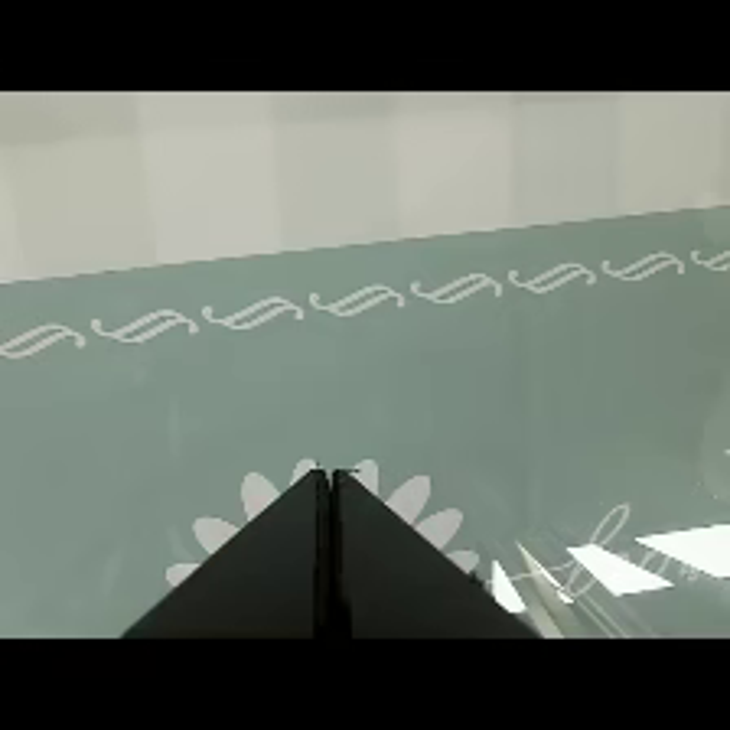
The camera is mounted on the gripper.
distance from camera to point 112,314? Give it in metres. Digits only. 0.246
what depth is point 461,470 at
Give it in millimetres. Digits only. 286
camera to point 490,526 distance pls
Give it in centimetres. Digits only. 29.4
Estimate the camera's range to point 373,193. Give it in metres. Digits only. 0.253
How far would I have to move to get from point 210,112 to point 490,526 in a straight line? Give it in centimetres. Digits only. 17.6
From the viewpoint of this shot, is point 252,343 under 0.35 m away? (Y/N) Y
